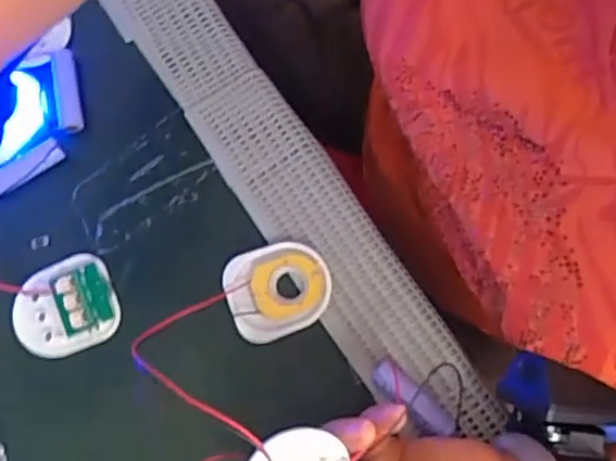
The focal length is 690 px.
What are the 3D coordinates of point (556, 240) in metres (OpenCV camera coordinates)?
(0.106, 0.004, 0.299)

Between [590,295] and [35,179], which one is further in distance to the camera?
[35,179]

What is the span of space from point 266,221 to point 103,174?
102mm

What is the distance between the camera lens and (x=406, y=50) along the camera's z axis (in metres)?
0.315

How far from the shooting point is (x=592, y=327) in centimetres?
29.0

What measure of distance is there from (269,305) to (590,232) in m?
0.173

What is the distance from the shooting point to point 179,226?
1.331 feet

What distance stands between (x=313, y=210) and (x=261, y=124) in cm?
6.2

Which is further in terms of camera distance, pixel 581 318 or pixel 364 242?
pixel 364 242

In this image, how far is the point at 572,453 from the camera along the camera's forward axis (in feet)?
1.094

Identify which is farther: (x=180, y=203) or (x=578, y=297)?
(x=180, y=203)

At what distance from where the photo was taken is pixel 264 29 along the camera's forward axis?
644 millimetres

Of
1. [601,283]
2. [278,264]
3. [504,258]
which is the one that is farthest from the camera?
[278,264]

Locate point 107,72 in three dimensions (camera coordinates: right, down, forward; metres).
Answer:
(-0.124, -0.098, 0.420)

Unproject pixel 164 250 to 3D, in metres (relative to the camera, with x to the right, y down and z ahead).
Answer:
(-0.084, 0.011, 0.405)

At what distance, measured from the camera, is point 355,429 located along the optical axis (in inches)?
12.62

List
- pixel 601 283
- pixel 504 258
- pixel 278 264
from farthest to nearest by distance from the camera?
pixel 278 264, pixel 504 258, pixel 601 283

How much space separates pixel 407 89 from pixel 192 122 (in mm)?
142

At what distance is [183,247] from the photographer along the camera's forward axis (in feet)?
1.329

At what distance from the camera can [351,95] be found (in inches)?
25.07

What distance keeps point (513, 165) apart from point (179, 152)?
0.196 m

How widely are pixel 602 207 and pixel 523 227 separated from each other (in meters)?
0.039

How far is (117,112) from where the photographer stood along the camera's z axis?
0.416m
